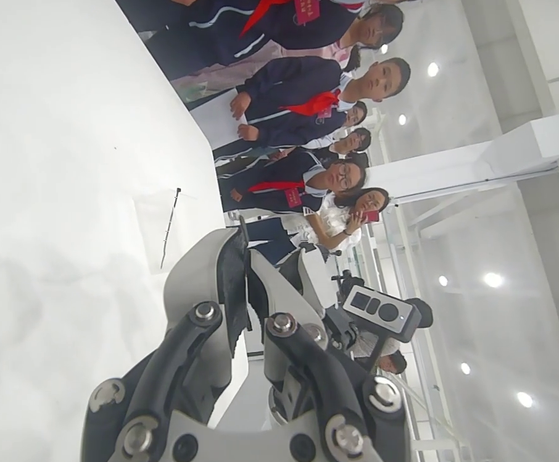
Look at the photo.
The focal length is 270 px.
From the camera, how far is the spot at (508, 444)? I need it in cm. 339.0 cm
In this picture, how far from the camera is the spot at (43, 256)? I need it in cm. 16.6 cm
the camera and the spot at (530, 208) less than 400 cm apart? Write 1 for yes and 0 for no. 1
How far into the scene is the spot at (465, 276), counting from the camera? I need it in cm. 354.7 cm
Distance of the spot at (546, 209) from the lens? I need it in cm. 270.4 cm
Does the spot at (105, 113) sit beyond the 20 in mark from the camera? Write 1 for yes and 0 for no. 0
